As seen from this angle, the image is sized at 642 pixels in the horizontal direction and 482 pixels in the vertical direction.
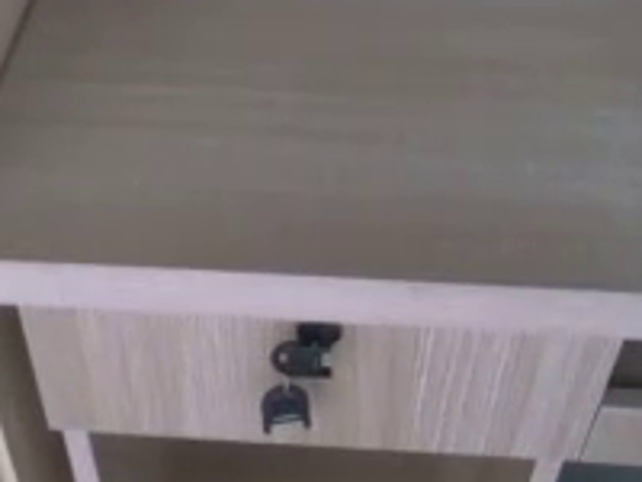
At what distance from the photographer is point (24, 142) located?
1.722 ft

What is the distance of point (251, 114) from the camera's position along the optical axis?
0.549m

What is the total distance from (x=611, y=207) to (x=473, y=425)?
139 mm

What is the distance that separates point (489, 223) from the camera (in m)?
0.499

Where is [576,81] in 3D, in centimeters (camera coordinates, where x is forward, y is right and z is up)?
(58.1, 13.6, 8.3)

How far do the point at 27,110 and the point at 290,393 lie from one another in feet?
0.658

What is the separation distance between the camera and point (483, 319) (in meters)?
0.479

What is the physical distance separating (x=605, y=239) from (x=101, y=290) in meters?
0.234

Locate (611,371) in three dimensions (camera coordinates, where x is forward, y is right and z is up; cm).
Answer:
(53.3, 14.6, -6.7)

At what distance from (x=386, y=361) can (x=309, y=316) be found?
0.064 m

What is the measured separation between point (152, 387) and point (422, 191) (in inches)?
6.72

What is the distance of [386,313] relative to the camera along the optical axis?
477mm

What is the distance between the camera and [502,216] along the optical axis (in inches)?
19.81

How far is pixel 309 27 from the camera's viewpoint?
0.606 m

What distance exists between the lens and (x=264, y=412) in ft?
1.726

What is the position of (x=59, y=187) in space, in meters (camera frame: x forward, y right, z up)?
(0.503, -0.127, 0.024)

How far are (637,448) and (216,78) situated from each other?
305 millimetres

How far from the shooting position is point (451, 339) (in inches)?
20.11
